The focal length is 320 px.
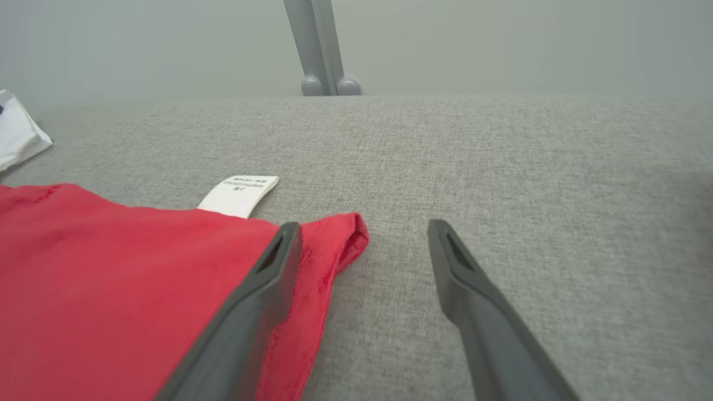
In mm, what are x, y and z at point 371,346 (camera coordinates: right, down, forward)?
(5, 46, 100)

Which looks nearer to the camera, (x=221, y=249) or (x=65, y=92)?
(x=221, y=249)

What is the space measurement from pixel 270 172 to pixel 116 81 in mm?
731

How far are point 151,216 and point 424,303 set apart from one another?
5.28 inches

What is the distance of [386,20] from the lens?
455 mm

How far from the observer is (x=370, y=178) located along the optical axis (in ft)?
0.519

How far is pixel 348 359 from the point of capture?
0.323 feet

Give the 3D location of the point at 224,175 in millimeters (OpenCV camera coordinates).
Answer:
(-73, -14, 176)

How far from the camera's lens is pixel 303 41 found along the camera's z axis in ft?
1.694

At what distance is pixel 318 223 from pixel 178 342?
0.064 metres

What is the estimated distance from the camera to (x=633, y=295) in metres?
0.101

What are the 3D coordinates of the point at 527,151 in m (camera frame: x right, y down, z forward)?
(0.086, -0.025, 0.161)

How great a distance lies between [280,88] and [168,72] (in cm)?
24.2

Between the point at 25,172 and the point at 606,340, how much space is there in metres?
0.336

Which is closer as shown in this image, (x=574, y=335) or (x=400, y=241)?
(x=574, y=335)

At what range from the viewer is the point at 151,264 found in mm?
131

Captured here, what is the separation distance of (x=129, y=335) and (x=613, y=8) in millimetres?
545

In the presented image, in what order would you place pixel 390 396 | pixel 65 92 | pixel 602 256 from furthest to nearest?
pixel 65 92 → pixel 602 256 → pixel 390 396

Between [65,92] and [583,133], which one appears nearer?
[583,133]

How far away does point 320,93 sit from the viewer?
1.866 ft

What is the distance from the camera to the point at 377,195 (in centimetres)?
14.9

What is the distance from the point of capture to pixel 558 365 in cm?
9.0

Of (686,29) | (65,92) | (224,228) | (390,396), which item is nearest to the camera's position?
(390,396)
